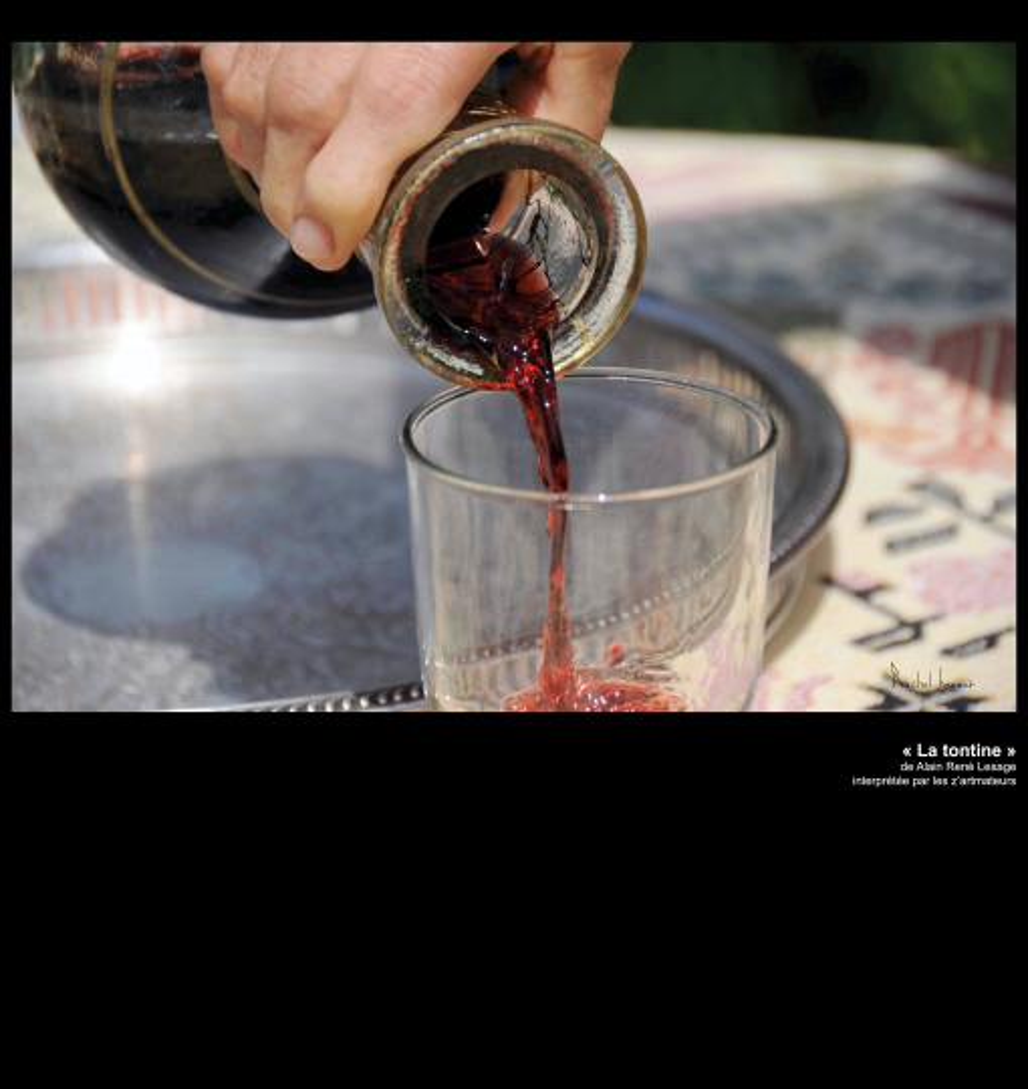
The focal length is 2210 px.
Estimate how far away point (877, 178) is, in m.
0.92
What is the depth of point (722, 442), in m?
0.44
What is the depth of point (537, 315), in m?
0.45
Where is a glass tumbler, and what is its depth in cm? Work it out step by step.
Pixel: (619, 545)
Edge pixels: (414, 561), (768, 529)
Size in pixels = √((768 − 414)² + (561 − 529)²) = 355 px
True size ≈ 6.9 cm
Depth = focal length × true size ÷ size in pixels = 2210 × 6.9 ÷ 355 = 43.0 cm
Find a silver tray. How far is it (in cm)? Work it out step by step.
Pixel: (279, 495)
Edge pixels: (13, 525), (841, 428)
Size in pixels = √((841 − 13)² + (525 − 428)²) = 834 px
True size ≈ 24.7 cm
Depth = focal length × true size ÷ size in pixels = 2210 × 24.7 ÷ 834 = 65.5 cm
